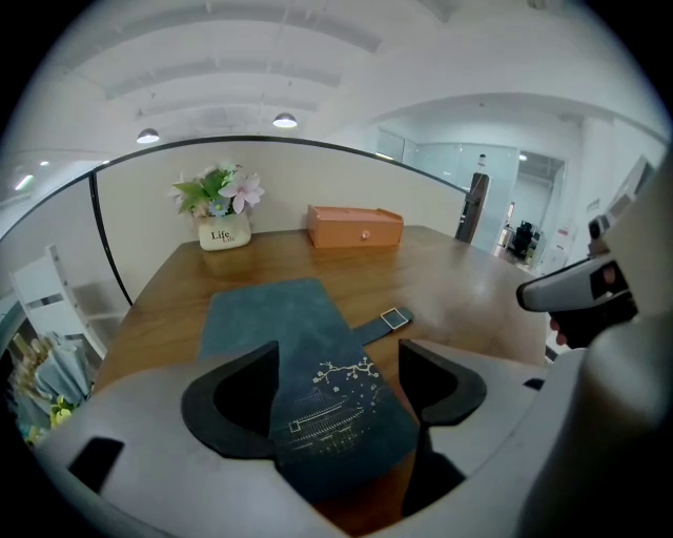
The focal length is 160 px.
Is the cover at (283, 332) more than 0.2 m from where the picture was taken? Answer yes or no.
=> No
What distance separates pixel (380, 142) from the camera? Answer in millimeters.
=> Close to 2994 mm.
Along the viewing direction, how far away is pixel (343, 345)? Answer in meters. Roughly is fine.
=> 0.13 m.
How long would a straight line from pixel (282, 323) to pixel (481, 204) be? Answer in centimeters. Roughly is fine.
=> The distance is about 198 cm.
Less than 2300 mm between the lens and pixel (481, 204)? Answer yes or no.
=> Yes
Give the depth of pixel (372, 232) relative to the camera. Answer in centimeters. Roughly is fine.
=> Estimated at 39 cm.
